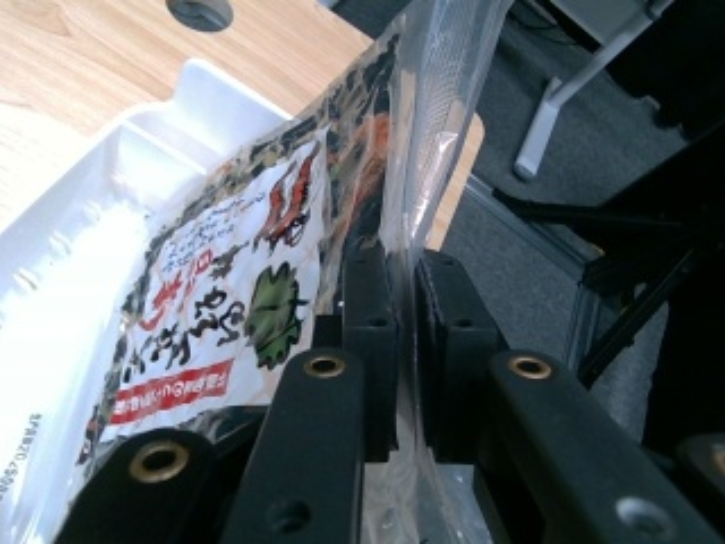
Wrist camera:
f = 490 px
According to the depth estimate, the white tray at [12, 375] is 0.238m from the camera.
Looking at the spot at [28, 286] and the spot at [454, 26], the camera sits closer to the spot at [454, 26].
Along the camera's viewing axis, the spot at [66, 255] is 0.265m out.
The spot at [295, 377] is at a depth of 0.070m.
